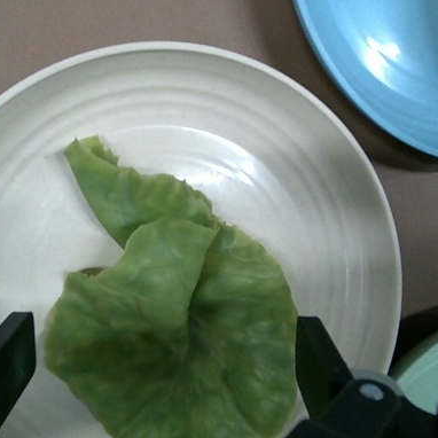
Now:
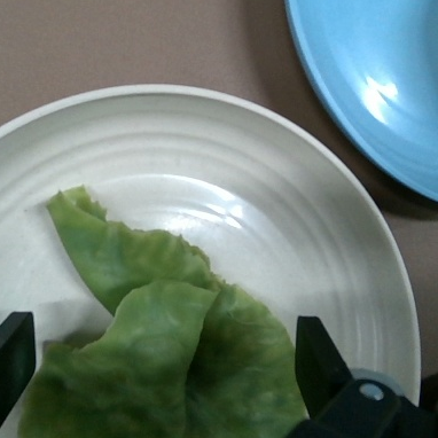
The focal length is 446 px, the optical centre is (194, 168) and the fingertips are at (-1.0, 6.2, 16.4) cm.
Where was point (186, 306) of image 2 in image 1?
[188, 241]
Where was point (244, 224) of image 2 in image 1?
[245, 172]
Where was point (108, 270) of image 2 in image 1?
[119, 209]
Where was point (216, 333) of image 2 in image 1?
[216, 266]
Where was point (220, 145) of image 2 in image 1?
[223, 98]
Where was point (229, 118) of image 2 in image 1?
[231, 74]
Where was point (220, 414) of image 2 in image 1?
[220, 338]
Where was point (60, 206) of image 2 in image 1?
[76, 153]
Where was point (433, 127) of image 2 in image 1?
[430, 83]
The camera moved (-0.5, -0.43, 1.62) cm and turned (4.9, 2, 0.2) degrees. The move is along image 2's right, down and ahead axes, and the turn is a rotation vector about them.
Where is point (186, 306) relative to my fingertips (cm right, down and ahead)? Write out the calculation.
In image 1: (188, 241)
Lens distortion: small
Without the rotation = (188, 241) rotated by (-4.9, -2, -0.2) degrees = (172, 281)
Parallax in y = 281 - 306 = -25 px
Pixels from centre = 281 - 168 = 113 px
Depth = (focal length · move down - pixels from centre · move ahead) / parallax = (446 · (-0.43) - 113 · 1.62) / (-25) = (-191.78 - 183.06) / (-25) = -374.84 / (-25) = 15.0 cm
Right of the camera = (x - centre x) · depth / focal length = (186 - 194) · 15.0 / 446 = -0.3 cm
Down from the camera = (y - centre y) · depth / focal length = (306 - 168) · 15.0 / 446 = 4.6 cm
From the fingertips = (right, down, depth) - fingertips = (-0.3, 4.6, 15.0) - (-1.0, 6.2, 16.4) = (0.7, -1.6, -1.4) cm
Between the fingers? maybe
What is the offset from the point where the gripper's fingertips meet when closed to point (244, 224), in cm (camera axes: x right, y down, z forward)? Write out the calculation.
In image 1: (245, 172)
Lens distortion: small, but the point shifts too little to triangulate reliably
Depth ≈ 17.3 cm
Right of the camera = (x - centre x) · depth / focal length = (244 - 194) · 17.3 / 446 = 1.9 cm
Down from the camera = (y - centre y) · depth / focal length = (224 - 168) · 17.3 / 446 = 2.2 cm
From the fingertips = (right, down, depth) - fingertips = (1.9, 2.2, 17.3) - (-1.0, 6.2, 16.4) = (2.9, -4.0, 0.9) cm
Between the fingers? no
